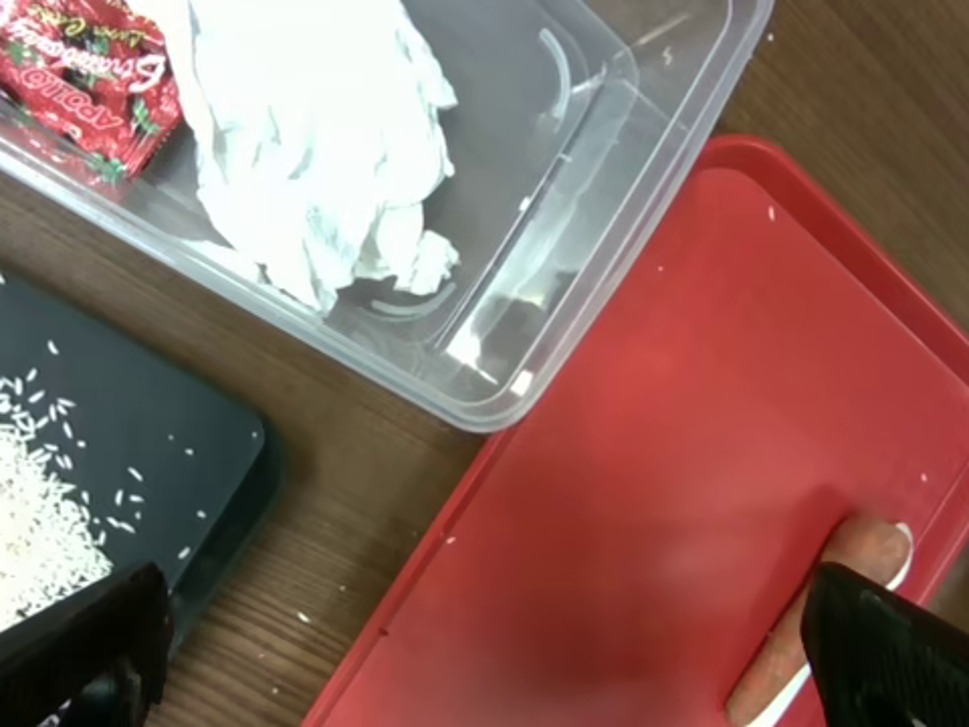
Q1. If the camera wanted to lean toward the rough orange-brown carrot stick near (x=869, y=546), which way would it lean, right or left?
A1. Right

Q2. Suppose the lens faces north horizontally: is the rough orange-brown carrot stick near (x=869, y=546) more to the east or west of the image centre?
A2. East

